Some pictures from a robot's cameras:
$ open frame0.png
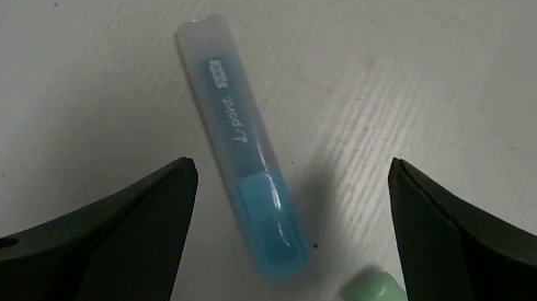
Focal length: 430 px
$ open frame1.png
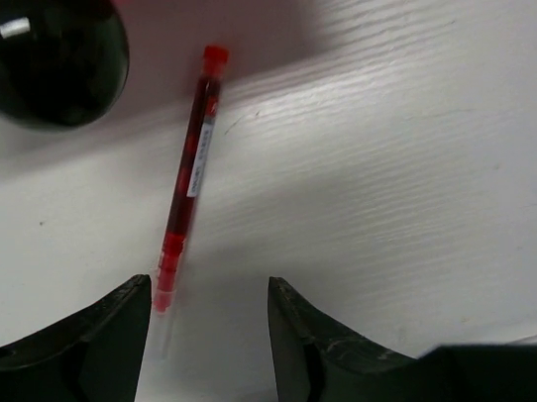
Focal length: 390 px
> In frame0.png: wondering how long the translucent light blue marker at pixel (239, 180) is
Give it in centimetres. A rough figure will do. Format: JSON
{"answer_cm": 12}
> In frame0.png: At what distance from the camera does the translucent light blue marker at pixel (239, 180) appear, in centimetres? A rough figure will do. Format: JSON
{"answer_cm": 18}
